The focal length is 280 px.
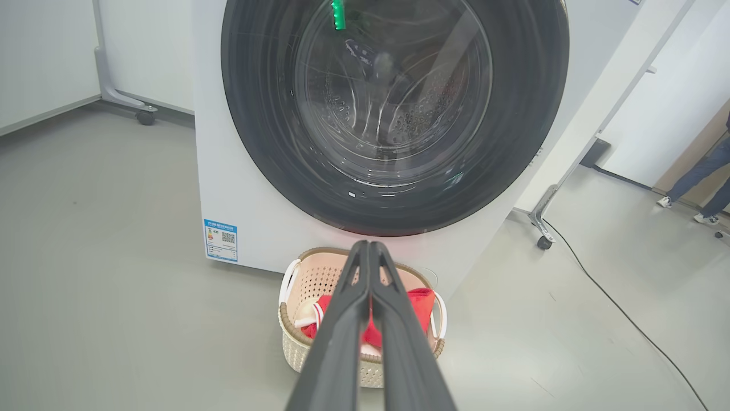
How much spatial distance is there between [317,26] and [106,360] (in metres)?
0.560

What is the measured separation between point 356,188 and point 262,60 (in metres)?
0.223

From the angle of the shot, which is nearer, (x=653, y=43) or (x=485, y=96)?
(x=485, y=96)

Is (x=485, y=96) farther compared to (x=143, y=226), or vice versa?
(x=143, y=226)

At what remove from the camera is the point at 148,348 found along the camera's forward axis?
421 mm

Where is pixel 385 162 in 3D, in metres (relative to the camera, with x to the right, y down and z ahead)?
(0.035, -0.064, 0.482)

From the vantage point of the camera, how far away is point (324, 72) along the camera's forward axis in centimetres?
41.0

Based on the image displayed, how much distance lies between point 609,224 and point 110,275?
2.160 metres

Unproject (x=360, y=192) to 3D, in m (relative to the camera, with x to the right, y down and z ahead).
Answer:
(-0.008, -0.012, 0.454)

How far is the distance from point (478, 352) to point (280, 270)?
0.459 m

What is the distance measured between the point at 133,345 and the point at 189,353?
8.5 cm

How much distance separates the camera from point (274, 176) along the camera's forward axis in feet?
1.419

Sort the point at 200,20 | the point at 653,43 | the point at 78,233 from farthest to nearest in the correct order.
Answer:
the point at 653,43
the point at 78,233
the point at 200,20

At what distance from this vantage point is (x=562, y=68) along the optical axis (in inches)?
13.23

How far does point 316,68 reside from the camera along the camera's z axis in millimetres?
402

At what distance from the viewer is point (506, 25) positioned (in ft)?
1.110

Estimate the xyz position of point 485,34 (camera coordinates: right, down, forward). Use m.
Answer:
(0.157, -0.216, 0.361)

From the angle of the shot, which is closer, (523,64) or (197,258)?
(523,64)

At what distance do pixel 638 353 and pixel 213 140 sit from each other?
1.181 metres

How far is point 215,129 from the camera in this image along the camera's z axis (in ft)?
1.388

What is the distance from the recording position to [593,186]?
225.4cm

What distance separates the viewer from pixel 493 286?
2.663 feet

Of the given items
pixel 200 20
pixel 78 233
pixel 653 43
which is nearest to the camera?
pixel 200 20
